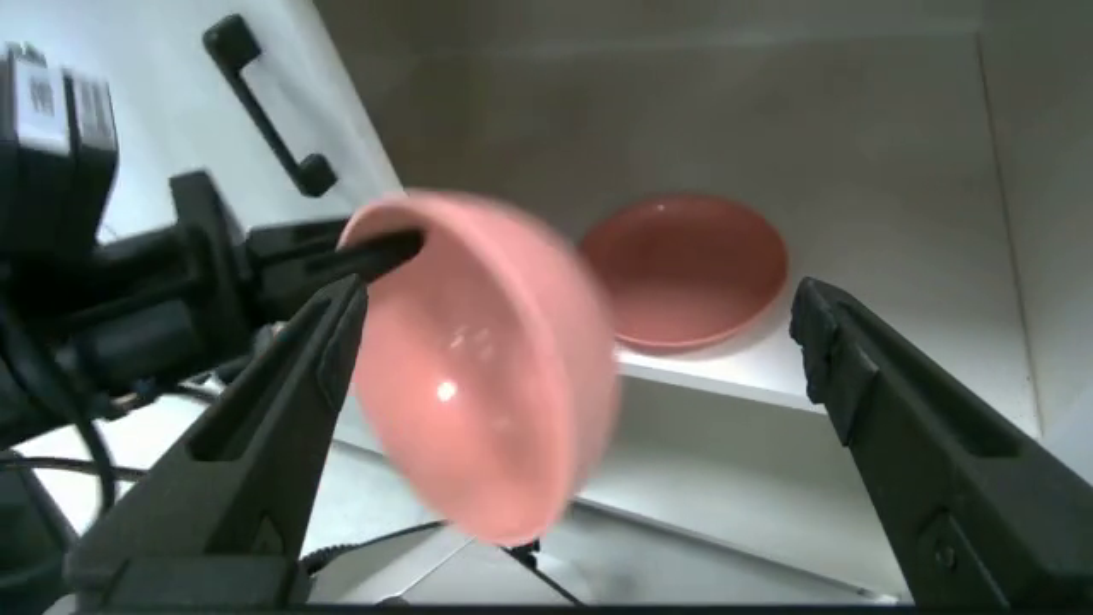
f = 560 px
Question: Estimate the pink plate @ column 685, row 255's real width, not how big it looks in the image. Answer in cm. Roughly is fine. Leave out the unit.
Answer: 13

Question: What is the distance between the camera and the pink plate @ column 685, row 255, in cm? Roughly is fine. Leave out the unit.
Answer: 42

